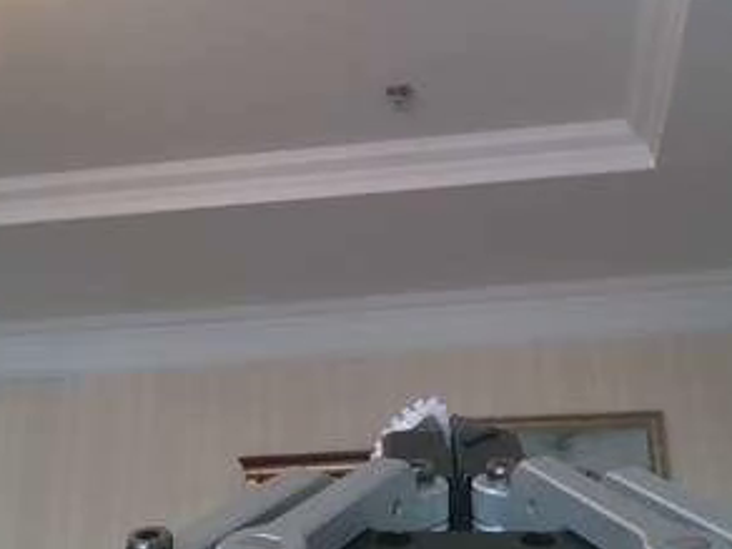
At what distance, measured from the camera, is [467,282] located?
149.96 inches

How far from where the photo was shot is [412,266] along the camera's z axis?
3663 millimetres

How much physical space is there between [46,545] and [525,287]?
2.10 m

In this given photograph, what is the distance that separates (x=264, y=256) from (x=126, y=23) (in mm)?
1237

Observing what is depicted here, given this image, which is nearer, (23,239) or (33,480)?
(23,239)

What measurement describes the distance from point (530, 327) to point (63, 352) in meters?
1.93

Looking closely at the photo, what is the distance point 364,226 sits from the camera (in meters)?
3.32

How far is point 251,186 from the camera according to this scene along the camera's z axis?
10.284 ft

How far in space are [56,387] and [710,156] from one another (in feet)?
8.93

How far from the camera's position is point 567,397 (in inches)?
146.62

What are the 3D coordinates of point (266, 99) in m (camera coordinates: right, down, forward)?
(-0.281, -0.503, 2.788)

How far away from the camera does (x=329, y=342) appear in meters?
3.97

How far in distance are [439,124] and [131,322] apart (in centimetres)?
178.6

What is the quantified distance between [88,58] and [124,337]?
1.76m

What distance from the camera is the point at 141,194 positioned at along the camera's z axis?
3.18 metres

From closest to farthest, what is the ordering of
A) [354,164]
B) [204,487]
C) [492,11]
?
[492,11] < [354,164] < [204,487]

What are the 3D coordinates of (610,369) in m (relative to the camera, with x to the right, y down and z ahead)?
(0.930, 0.359, 3.733)

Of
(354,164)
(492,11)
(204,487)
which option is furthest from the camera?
(204,487)

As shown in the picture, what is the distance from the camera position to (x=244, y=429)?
3.90 meters

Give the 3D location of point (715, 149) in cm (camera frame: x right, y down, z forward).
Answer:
(103.4, -37.2, 285.5)

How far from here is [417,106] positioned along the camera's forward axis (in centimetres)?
284.0
